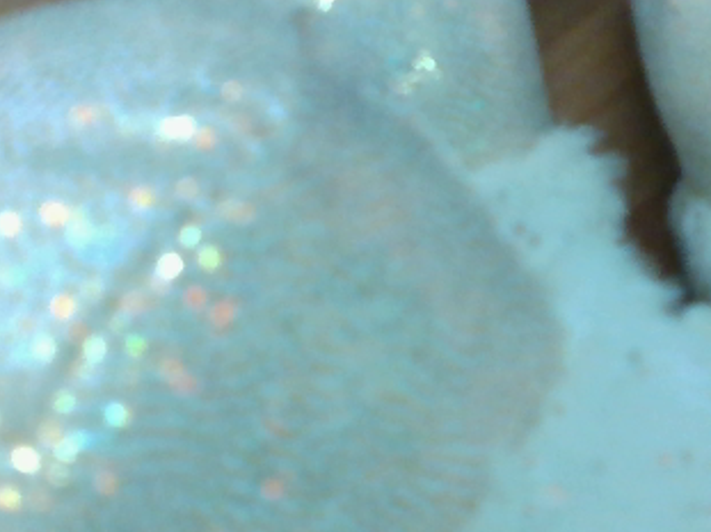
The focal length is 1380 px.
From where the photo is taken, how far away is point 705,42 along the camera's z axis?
0.374ft

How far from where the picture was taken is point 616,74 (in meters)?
0.149

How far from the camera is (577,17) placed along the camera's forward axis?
0.486 feet

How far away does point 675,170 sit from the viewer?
14.9 centimetres

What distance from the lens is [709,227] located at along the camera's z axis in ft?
0.408

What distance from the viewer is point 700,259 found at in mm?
126
